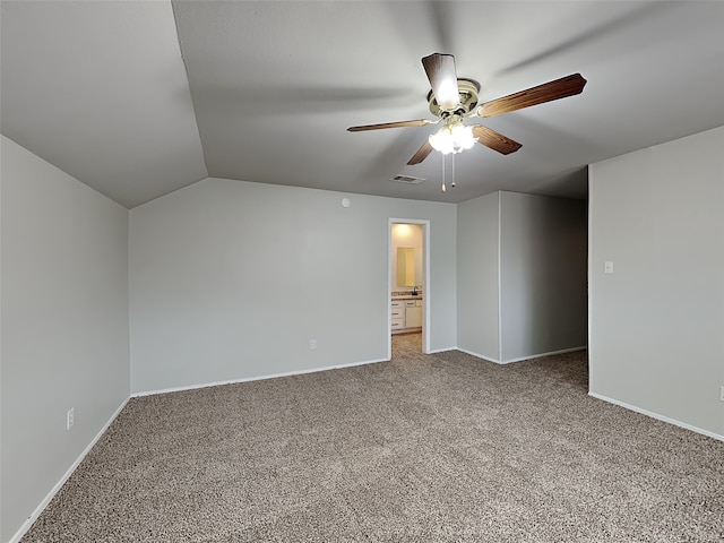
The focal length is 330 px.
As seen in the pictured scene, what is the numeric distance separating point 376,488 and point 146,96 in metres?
2.65

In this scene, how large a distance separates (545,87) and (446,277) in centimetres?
400

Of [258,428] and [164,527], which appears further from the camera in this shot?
[258,428]

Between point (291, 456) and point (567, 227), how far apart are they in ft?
16.4

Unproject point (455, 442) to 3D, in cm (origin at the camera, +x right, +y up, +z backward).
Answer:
(73, -134, -254)

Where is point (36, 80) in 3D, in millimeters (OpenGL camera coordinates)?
(-1396, 818, -1399)

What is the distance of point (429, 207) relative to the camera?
511 centimetres

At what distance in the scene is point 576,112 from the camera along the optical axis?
7.19 ft

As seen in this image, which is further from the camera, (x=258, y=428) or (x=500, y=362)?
(x=500, y=362)

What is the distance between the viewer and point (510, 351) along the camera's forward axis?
4645 millimetres

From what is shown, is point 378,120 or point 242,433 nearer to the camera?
point 378,120

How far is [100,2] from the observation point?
45.4 inches

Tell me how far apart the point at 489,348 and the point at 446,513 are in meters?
3.25

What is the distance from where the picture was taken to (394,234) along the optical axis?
713 cm

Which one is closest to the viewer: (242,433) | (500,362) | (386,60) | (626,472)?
(386,60)

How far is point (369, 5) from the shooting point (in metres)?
1.28

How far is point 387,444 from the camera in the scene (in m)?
2.54

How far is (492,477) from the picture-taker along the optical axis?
2.10m

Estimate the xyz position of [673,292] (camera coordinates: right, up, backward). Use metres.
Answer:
(2.68, -0.18, -2.81)

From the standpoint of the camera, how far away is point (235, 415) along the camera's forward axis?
3031 millimetres

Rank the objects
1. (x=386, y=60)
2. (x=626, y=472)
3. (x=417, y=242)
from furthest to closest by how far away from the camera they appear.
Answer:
(x=417, y=242)
(x=626, y=472)
(x=386, y=60)

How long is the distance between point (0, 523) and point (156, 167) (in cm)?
246

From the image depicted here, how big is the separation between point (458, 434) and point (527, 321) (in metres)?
2.74
